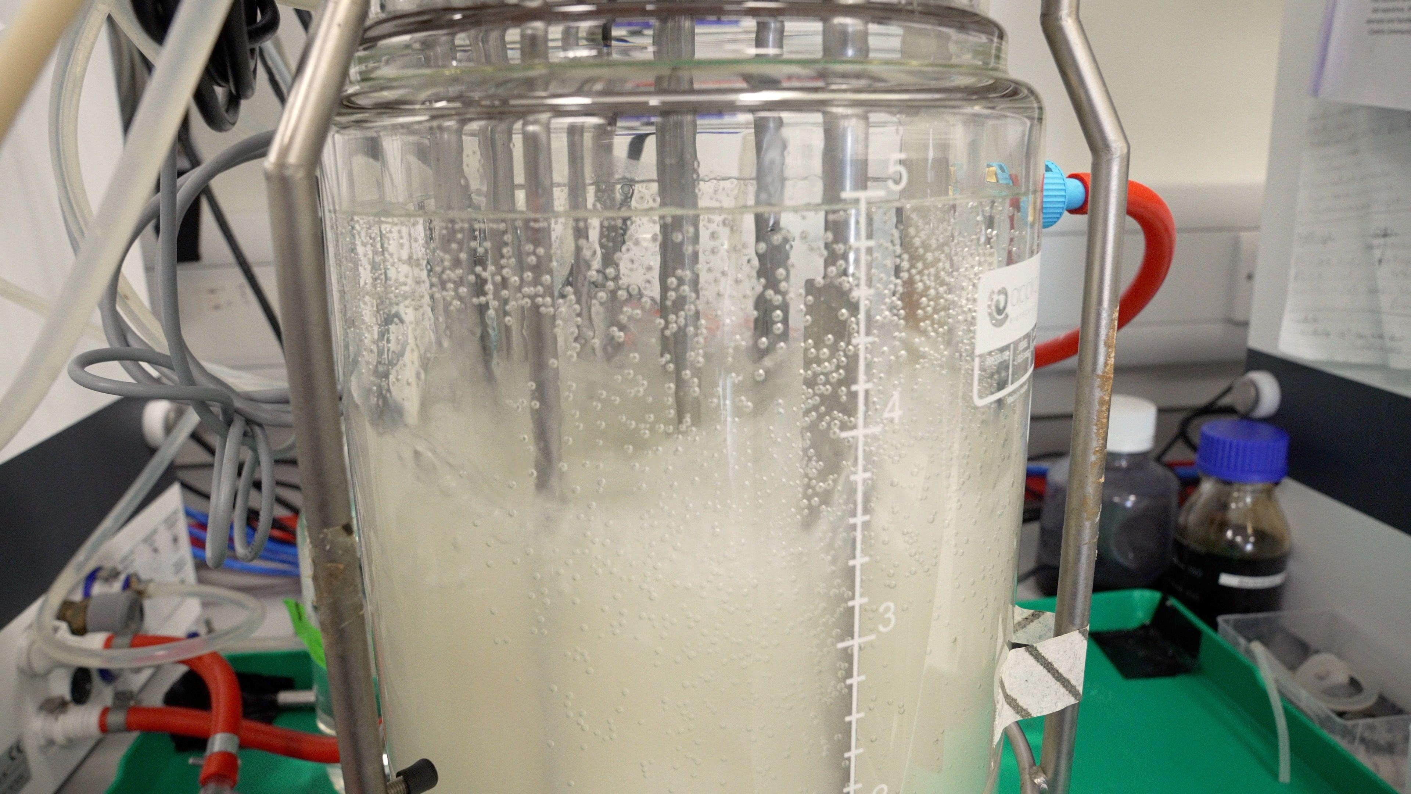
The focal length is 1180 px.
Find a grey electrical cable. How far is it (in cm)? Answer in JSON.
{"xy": [188, 370], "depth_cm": 30.5}
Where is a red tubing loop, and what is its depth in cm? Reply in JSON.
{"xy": [248, 732], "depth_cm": 42.5}
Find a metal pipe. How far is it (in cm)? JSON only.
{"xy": [837, 279], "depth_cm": 26.9}
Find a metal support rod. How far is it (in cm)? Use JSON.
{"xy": [679, 221], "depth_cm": 26.4}
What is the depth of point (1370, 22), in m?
0.472
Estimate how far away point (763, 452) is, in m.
0.270
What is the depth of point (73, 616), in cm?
43.3
